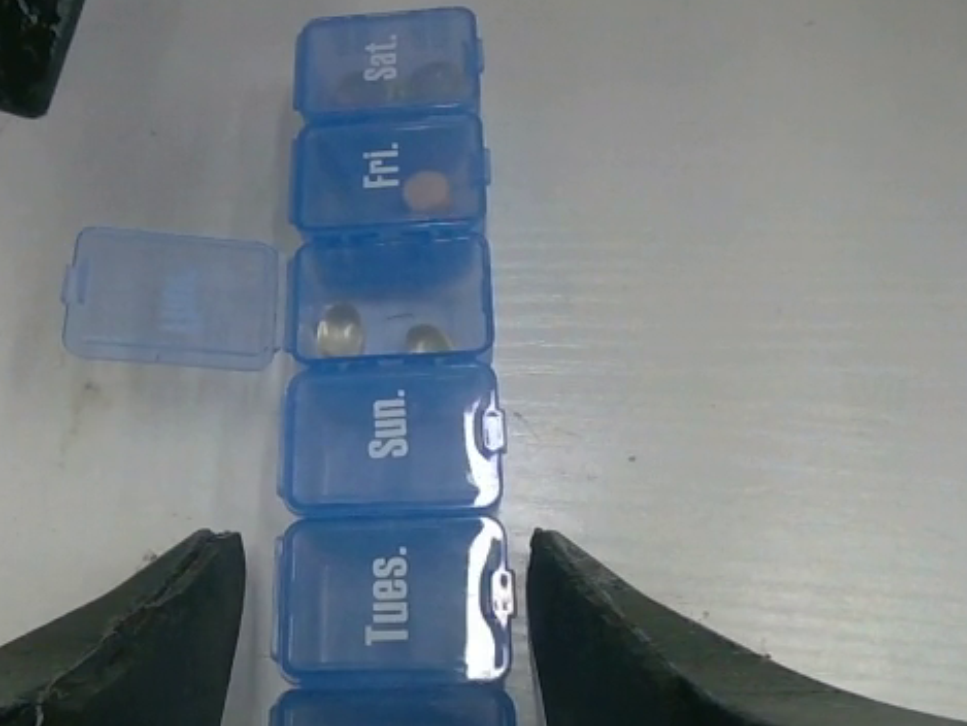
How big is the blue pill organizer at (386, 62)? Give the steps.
True size: about 3.9 cm
Edge pixels: (297, 70), (480, 57)
Apparent size = sqrt((480 - 297)^2 + (70 - 57)^2) = 183 px
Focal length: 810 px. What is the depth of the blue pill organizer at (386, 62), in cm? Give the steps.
Depth = focal length * true size / apparent size = 810 * 3.9 / 183 = 17.3 cm
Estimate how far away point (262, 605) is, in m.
0.159
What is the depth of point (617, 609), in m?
0.102
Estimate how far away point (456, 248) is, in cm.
15.5
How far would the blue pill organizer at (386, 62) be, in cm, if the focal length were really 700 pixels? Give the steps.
Depth = focal length * true size / apparent size = 700 * 3.9 / 183 = 14.9 cm
